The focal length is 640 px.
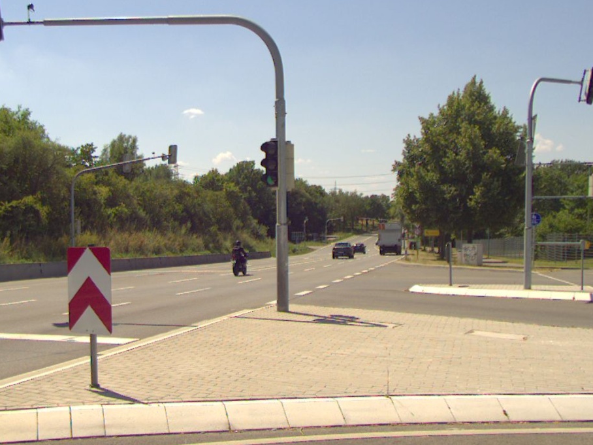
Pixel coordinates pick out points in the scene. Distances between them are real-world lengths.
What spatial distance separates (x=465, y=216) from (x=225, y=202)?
115 ft

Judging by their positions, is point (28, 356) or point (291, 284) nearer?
point (28, 356)

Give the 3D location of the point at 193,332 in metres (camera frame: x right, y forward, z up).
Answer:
(-1.43, 8.73, -1.46)

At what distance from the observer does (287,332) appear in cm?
894

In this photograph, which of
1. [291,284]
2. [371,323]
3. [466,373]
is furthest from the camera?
[291,284]

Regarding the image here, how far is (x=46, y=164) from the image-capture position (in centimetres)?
3960

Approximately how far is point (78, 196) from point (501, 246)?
160 ft

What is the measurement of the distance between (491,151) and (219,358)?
36630 mm

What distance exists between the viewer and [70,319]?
555 cm

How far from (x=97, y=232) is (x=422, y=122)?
22.8 meters

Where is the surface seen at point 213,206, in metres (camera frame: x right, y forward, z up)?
(-9.11, 69.99, 1.66)

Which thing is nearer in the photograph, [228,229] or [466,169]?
[466,169]

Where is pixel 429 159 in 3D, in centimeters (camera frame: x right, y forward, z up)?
(817, 4332, 382)

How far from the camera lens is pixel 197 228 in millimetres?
60795

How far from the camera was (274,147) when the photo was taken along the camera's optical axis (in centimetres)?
1197

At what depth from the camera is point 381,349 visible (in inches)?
322

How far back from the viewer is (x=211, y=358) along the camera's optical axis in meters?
7.11

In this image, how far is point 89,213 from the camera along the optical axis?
146 feet

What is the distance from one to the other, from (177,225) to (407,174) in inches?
859

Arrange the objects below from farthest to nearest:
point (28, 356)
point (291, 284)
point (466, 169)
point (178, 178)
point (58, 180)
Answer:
point (178, 178), point (466, 169), point (58, 180), point (291, 284), point (28, 356)

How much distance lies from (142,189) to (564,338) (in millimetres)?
48133

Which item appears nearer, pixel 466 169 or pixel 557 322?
pixel 557 322

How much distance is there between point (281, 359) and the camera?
7.19m
